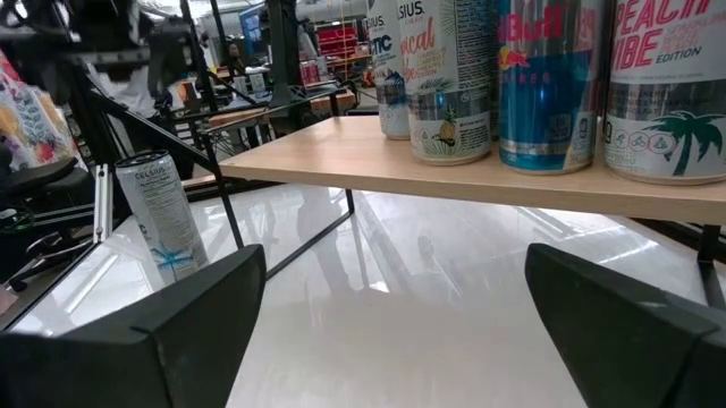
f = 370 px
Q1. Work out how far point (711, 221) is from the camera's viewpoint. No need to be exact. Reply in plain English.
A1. Point (711, 221) lies at roughly 0.16 m from the camera.

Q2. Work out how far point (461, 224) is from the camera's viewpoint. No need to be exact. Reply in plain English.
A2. Point (461, 224) lies at roughly 0.48 m from the camera.

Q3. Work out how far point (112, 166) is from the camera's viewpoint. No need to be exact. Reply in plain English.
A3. Point (112, 166) lies at roughly 0.67 m from the camera.

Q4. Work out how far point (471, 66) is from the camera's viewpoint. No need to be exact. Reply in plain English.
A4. Point (471, 66) lies at roughly 0.22 m from the camera.

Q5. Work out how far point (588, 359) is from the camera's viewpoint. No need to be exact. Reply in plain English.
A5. Point (588, 359) lies at roughly 0.08 m from the camera.

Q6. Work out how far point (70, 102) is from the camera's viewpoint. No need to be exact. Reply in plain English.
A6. Point (70, 102) lies at roughly 0.61 m from the camera.

